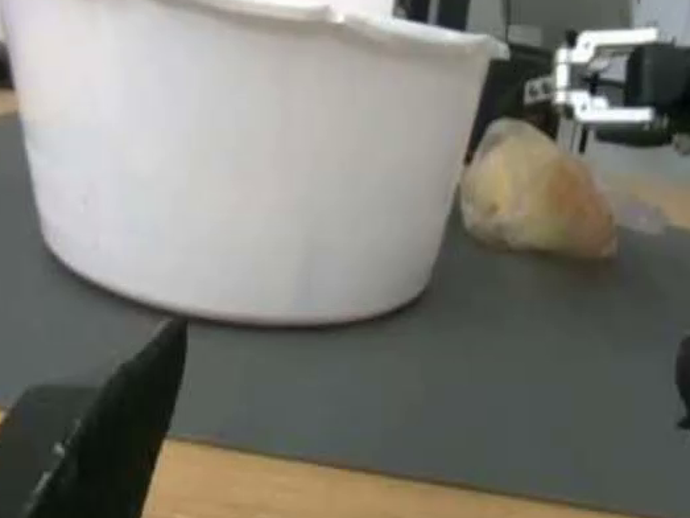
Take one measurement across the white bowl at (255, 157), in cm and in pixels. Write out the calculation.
Actual size: about 18.3 cm
Edge pixels: (19, 109), (451, 198)
Apparent size = sqrt((451 - 19)^2 + (198 - 109)^2) = 441 px
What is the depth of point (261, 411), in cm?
22.6
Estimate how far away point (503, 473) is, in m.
0.219
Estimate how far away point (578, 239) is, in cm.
42.0
